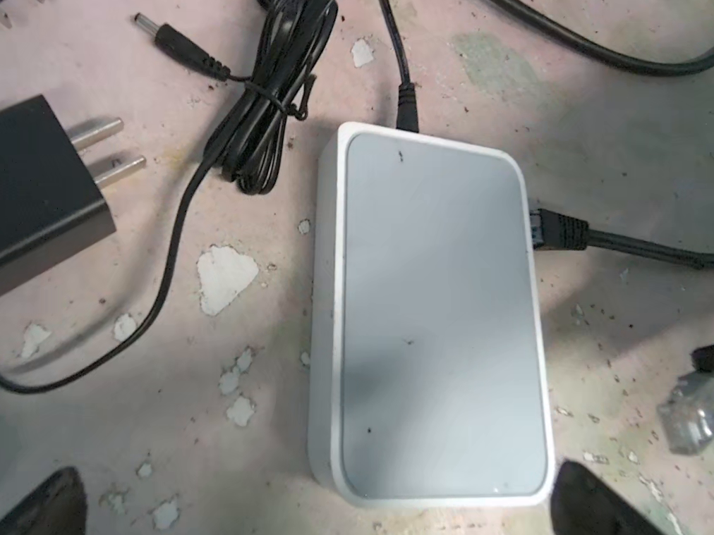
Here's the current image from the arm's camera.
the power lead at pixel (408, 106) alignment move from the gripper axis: right: 4 cm, up: 4 cm
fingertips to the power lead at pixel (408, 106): 12 cm
